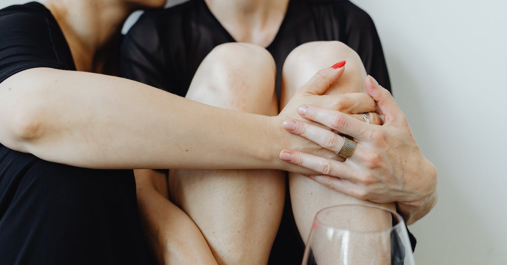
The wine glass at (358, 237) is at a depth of 58.0cm.
